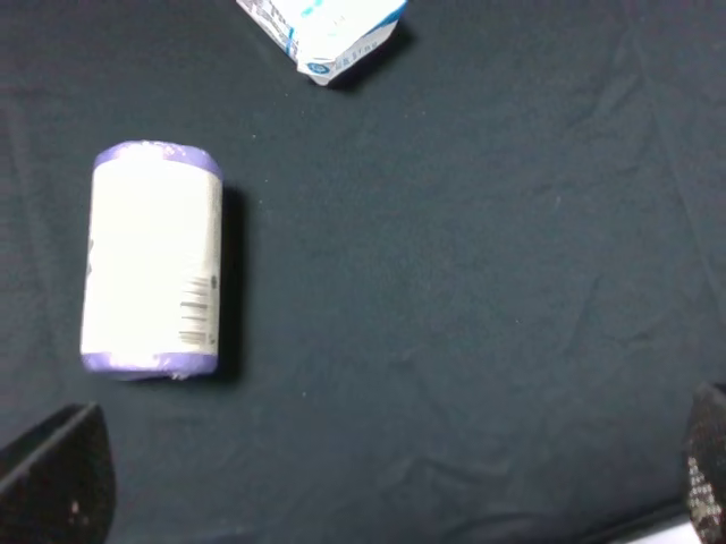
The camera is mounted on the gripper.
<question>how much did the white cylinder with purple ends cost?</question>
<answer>i can't tell its price from the photo.</answer>
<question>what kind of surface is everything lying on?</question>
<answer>a dark, slightly wrinkled cloth</answer>
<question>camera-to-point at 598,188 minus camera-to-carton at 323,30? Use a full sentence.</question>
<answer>Seen from the camera, the point at 598,188 lies further off than the carton at 323,30 by about 68 mm.</answer>
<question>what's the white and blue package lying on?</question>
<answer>it's lying on the dark cloth, near the top edge of the view.</answer>
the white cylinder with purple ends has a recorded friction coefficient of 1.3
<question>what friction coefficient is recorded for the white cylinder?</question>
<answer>1.3</answer>
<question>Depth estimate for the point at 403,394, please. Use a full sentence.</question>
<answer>Looking through the camera, the point at 403,394 is about 407 mm away.</answer>
